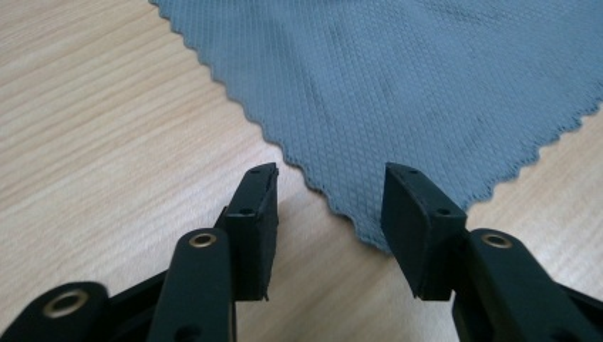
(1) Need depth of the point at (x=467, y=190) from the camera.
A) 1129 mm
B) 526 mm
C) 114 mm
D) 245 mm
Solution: C) 114 mm
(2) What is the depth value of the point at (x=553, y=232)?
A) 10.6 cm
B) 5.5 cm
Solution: A) 10.6 cm
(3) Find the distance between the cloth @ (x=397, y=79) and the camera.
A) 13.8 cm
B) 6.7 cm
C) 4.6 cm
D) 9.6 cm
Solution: A) 13.8 cm
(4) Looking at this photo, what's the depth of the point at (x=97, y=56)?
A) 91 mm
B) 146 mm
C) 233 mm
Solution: B) 146 mm
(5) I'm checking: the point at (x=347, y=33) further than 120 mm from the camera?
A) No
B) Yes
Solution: B) Yes
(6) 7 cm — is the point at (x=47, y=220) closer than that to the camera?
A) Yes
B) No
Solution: B) No
